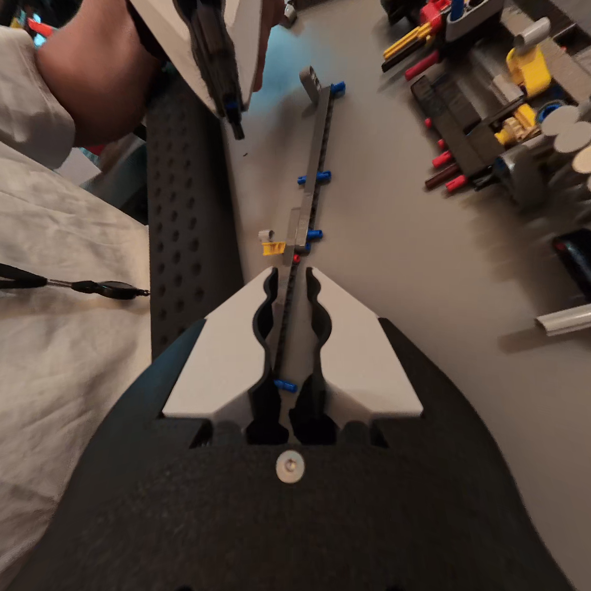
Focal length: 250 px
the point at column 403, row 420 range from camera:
6.2 cm
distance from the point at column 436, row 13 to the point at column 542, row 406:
17.7 cm
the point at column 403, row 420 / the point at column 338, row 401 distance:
1.7 cm
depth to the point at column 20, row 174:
23.8 cm
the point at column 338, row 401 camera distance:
6.8 cm
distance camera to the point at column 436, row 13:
11.5 cm
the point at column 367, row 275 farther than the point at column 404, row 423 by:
7.9 cm
